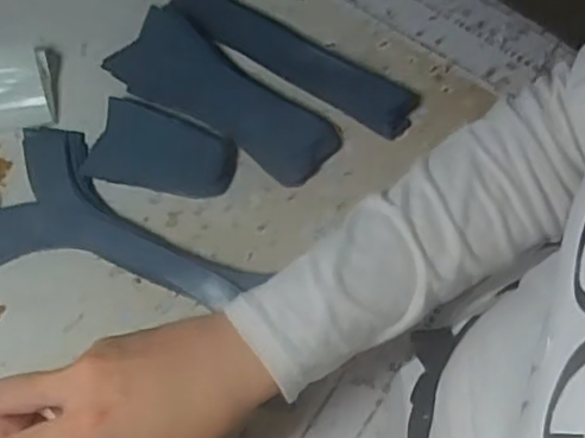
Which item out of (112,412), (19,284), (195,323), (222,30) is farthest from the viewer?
(222,30)

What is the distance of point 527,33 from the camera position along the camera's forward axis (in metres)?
0.57

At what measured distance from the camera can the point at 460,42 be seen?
57.2 centimetres

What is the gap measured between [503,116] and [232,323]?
0.18m

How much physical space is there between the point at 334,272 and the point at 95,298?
0.762 ft

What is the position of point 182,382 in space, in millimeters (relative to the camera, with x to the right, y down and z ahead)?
(-49, 74, 325)

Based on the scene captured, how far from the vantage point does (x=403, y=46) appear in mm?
574

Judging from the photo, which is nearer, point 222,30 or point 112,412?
point 112,412

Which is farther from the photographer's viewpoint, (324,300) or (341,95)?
(341,95)

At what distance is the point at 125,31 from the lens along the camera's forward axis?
57.4 centimetres

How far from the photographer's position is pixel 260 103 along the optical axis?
54.1 centimetres

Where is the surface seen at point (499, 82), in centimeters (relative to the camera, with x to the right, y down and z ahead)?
(15.8, -10.2, 56.2)

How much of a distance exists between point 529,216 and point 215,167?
9.54 inches

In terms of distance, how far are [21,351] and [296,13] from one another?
0.32 m

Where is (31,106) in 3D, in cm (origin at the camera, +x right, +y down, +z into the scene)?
(-18.6, -7.9, 54.8)

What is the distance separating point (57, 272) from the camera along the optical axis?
1.693 feet

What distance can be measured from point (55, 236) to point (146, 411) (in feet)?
0.76

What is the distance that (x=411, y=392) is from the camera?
0.39 metres

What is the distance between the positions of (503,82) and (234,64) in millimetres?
203

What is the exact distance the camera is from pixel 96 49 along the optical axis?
1.898 feet

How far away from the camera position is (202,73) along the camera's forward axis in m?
0.55

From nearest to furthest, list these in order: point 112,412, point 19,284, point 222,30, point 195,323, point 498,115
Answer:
point 112,412 → point 195,323 → point 498,115 → point 19,284 → point 222,30

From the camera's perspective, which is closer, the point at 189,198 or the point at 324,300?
the point at 324,300
